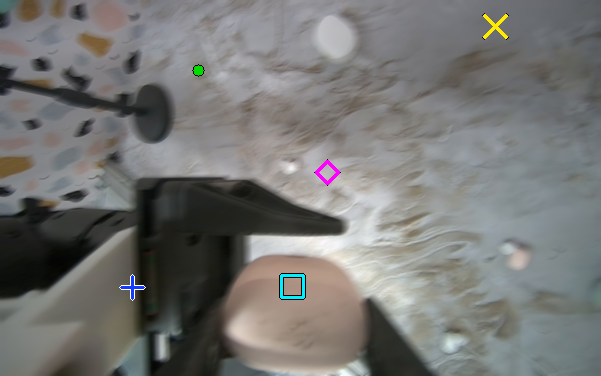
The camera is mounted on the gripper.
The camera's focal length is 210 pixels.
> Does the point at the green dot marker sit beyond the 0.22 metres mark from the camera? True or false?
true
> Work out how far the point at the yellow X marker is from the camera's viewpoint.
around 0.236 metres
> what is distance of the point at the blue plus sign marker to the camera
around 0.100 metres
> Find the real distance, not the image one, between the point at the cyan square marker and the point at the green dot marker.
around 0.449 metres
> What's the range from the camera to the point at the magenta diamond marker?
around 0.321 metres
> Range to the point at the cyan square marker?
around 0.082 metres
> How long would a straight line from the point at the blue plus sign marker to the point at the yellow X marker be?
around 0.383 metres
